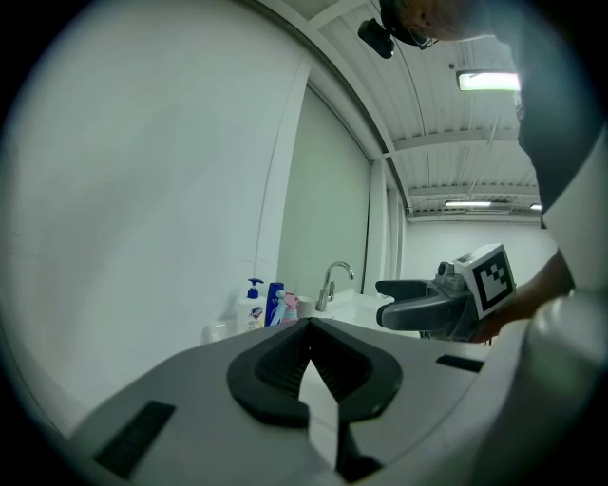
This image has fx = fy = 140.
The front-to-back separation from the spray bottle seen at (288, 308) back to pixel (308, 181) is 55.4 centimeters.
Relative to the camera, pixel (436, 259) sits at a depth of 303.6 centimeters.
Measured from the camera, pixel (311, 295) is 89.5 centimeters away.
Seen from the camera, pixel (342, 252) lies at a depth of 122.4 centimeters.
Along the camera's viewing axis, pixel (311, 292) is 89.5 centimeters out.
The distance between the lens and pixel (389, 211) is 253.6 centimeters.
